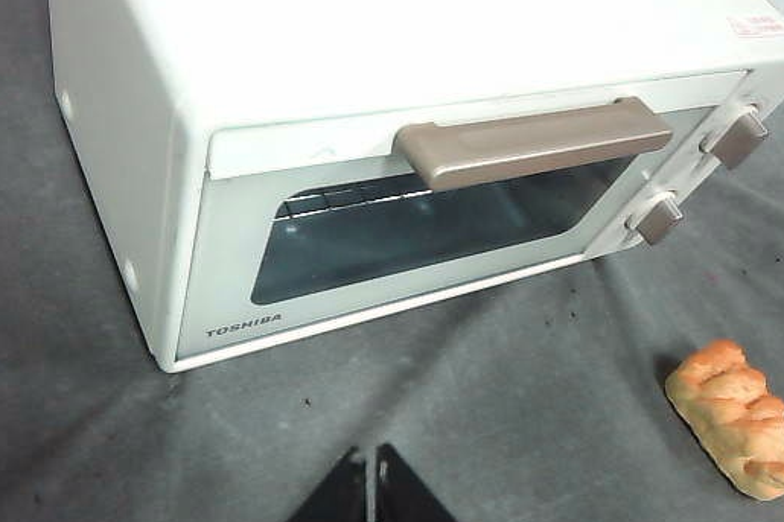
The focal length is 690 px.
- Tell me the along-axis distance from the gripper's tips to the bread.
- Approximately 0.256 m.
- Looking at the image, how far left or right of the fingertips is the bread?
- From here, 0.241 m right.
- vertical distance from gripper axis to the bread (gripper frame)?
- Just 0.165 m down.
